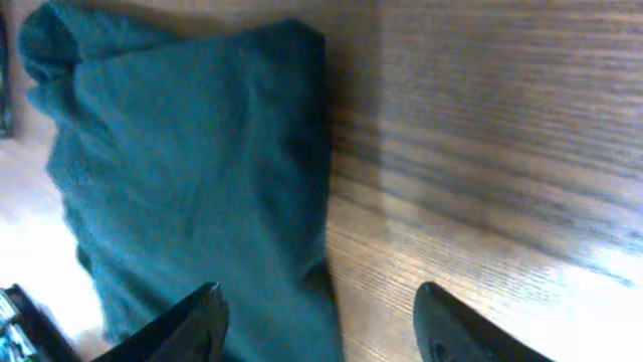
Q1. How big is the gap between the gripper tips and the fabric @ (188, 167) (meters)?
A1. My estimate: 0.114 m.

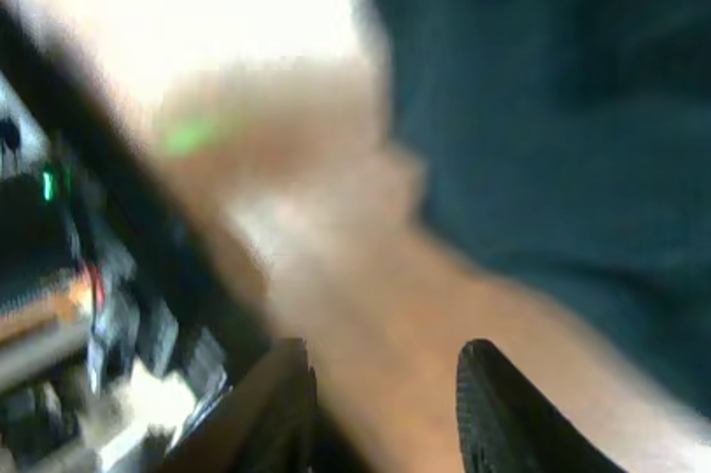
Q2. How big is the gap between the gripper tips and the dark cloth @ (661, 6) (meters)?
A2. My estimate: 0.086 m.

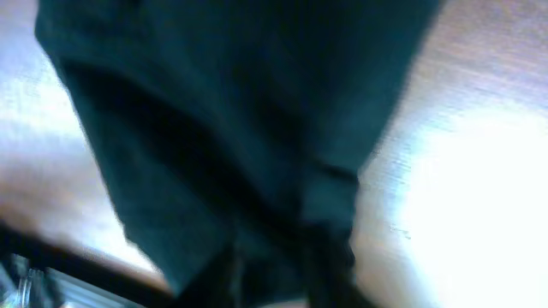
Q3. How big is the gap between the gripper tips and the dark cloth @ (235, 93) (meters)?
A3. My estimate: 0.076 m.

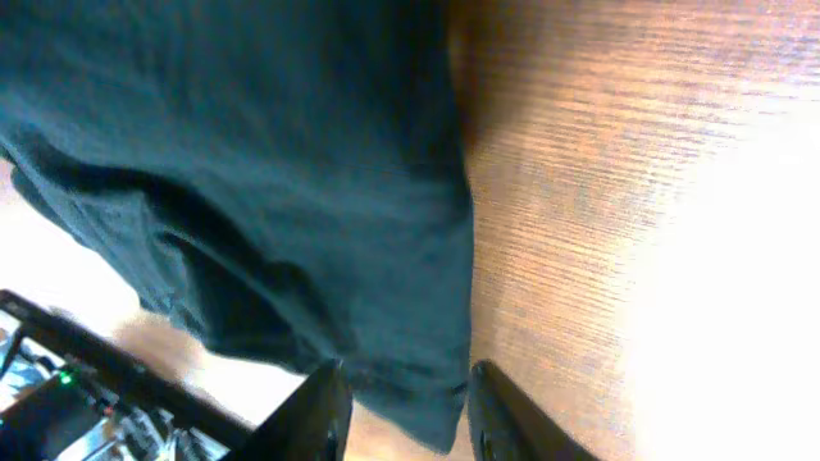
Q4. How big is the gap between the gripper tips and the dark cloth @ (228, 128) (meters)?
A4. My estimate: 0.089 m.

